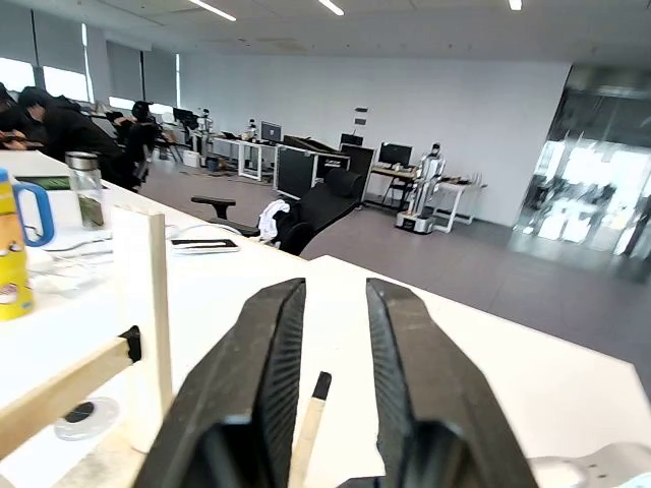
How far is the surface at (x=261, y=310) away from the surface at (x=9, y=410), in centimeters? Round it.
about 13 cm
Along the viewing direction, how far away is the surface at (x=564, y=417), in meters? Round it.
about 0.41 m
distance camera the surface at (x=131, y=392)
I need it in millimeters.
about 228 mm
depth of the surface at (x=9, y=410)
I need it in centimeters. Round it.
about 12 cm
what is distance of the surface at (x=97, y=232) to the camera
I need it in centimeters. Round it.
about 67 cm
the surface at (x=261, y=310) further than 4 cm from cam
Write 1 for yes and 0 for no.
1
